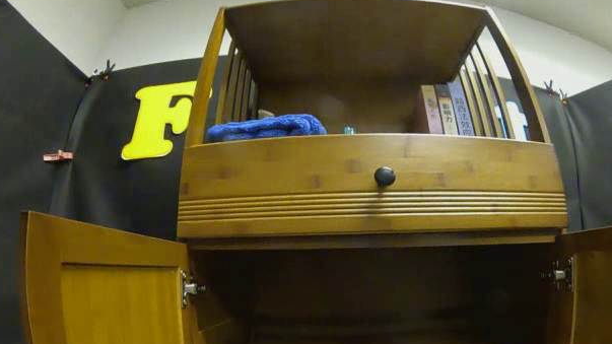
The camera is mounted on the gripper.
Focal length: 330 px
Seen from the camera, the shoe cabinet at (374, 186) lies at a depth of 423 mm.
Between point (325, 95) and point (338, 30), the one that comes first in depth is point (338, 30).
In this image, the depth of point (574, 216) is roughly 986 mm.
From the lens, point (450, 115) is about 714 mm away.
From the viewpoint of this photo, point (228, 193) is 444 mm away.
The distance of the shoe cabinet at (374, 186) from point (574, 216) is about 1156 mm.
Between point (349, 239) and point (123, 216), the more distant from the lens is point (123, 216).
